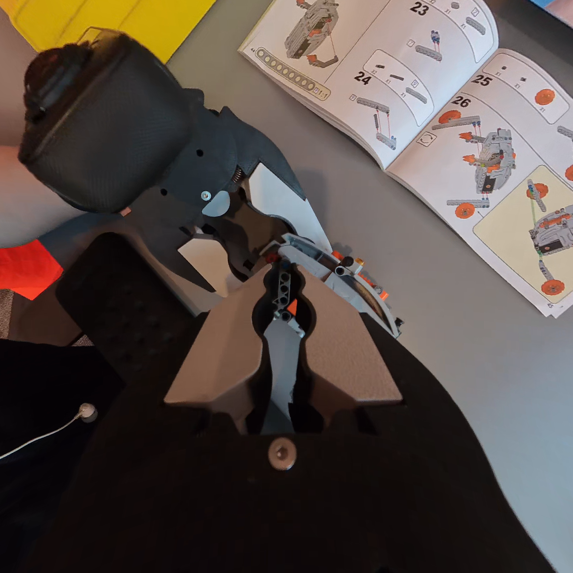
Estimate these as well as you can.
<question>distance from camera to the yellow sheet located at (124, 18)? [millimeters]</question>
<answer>That's 191 millimeters.</answer>
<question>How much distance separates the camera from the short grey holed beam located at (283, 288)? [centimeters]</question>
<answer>I'd estimate 14.5 centimeters.</answer>
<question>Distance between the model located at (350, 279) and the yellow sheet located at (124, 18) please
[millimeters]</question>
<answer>About 272 millimeters.</answer>
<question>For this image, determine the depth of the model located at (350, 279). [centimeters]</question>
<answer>Its depth is about 16.9 centimeters.</answer>
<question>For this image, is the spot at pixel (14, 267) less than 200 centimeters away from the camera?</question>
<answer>yep</answer>
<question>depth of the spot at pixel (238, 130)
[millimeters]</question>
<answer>About 141 millimeters.</answer>
